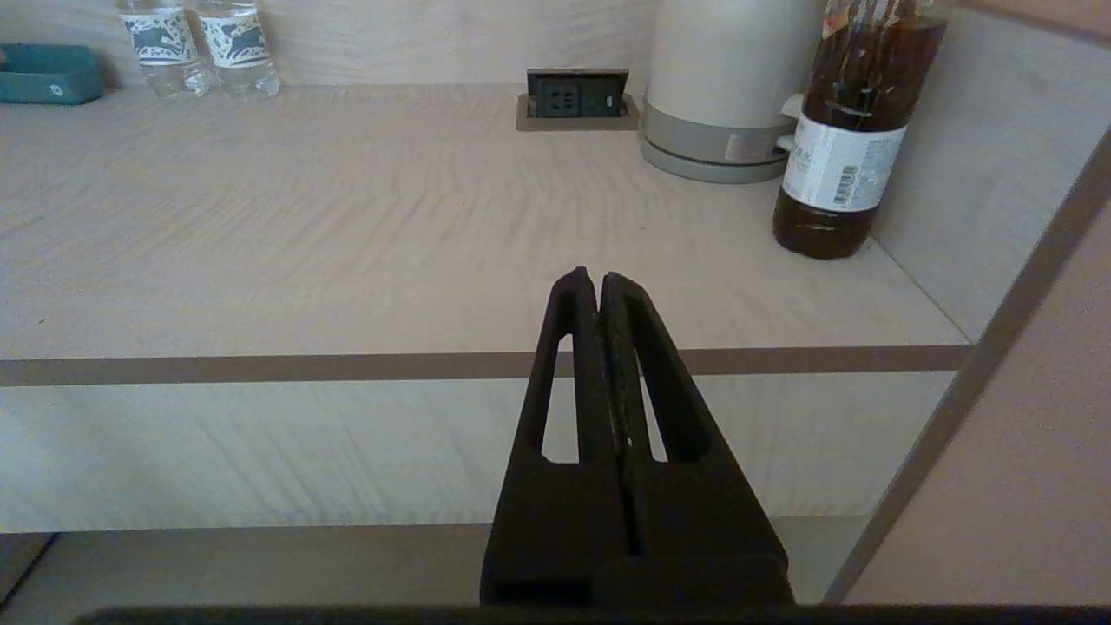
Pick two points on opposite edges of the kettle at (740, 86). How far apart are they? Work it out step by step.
Actual size ≈ 11.9 cm
Endpoints: (649, 72), (792, 95)
Size in pixels = sqrt((792 - 649)^2 + (95 - 72)^2) = 145 px
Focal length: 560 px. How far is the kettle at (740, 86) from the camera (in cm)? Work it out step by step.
Distance = focal length * actual size / size in pixels = 560 * 11.9 / 145 = 46.0 cm
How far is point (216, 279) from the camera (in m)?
0.368
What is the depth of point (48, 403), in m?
0.311
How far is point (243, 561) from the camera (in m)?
0.908
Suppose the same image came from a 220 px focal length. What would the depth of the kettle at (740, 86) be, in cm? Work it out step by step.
Distance = focal length * actual size / size in pixels = 220 * 11.9 / 145 = 18.1 cm
